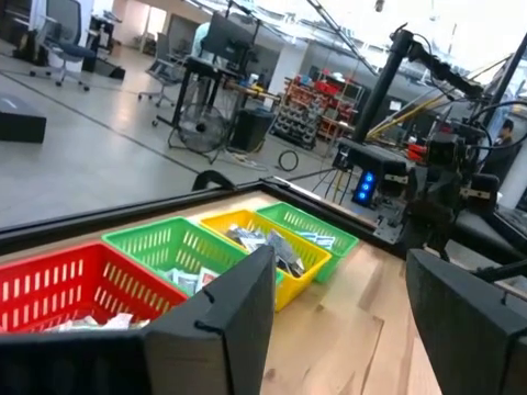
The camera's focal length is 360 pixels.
How far ahead along the tool axis is the red basket at column 32, row 294 from the TCP? Answer in mm. No need to be exact. Number only.
136

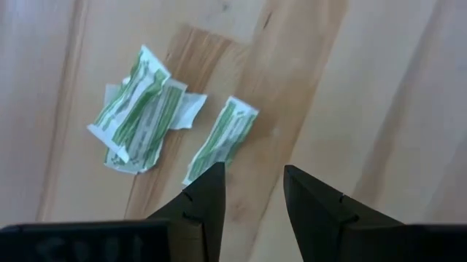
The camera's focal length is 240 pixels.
How far ahead along the tool axis is the green-striped packet at column 238, row 113 from the TCP? Answer in mm. No need to be exact. Number only.
33

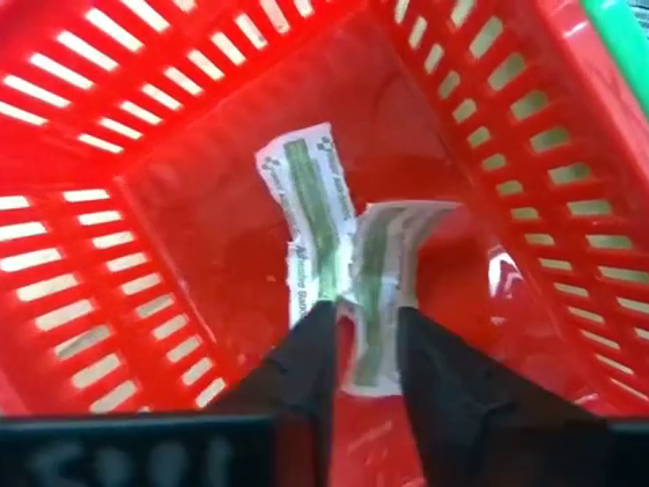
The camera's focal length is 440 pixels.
How far ahead along the tool axis is the red basket at column 80, row 190 from the TCP? Answer in mm. No need to be exact. Number only.
17

